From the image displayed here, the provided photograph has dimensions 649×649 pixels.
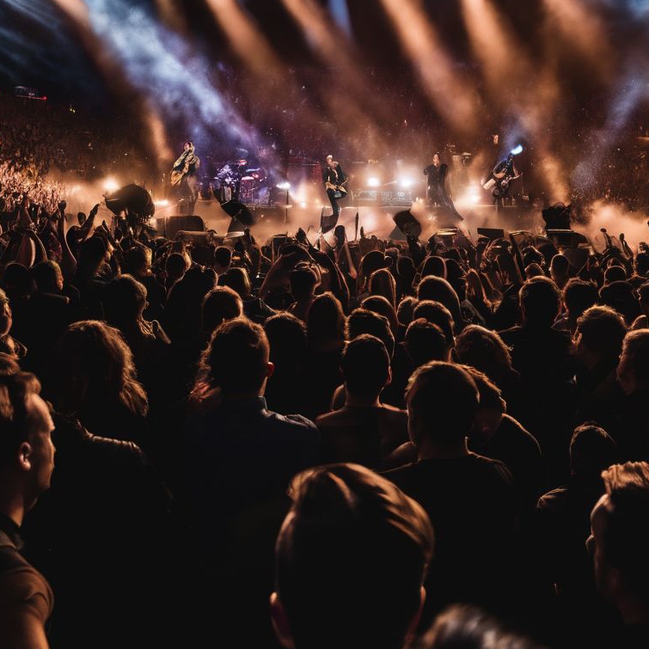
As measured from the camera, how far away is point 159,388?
12.1ft

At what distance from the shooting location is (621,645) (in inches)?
56.2

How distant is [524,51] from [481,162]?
16.2 ft

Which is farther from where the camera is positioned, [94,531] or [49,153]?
[49,153]

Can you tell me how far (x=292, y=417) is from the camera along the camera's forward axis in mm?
2558

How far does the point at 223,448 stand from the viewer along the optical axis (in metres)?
2.41

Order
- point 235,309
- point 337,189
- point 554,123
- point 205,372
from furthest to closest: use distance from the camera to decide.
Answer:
1. point 554,123
2. point 337,189
3. point 235,309
4. point 205,372

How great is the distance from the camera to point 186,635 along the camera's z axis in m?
2.46

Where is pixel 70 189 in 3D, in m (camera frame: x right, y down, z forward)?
(-8.05, -4.30, 20.50)

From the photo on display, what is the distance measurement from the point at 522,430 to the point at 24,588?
2.03 meters

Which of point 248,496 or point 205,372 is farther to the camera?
point 205,372

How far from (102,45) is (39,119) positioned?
403 cm

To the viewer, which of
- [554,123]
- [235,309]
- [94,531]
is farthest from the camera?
[554,123]

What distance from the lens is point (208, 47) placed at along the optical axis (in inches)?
958

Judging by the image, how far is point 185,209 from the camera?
21820mm

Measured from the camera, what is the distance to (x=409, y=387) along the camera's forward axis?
7.56 feet

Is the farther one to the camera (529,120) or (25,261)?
(529,120)

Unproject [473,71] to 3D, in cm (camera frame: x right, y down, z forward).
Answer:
(622, -1057, 2611)

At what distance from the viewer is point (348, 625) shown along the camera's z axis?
94cm

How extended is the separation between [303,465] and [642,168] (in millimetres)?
21316

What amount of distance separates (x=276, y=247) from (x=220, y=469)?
33.7 ft

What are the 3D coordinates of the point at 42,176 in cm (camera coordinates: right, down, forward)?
(-814, -430, 1871)

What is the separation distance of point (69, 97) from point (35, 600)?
80.9 feet
